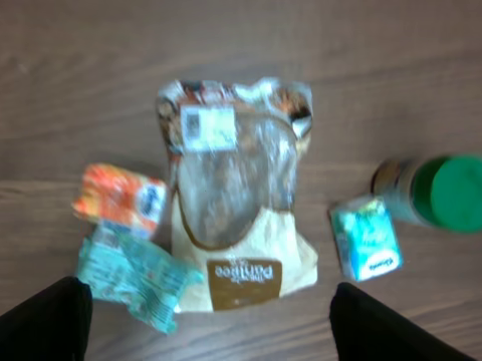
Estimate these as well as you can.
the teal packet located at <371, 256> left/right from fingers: 162 millimetres right
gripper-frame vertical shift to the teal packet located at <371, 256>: 137 millimetres down
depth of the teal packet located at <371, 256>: 322 millimetres
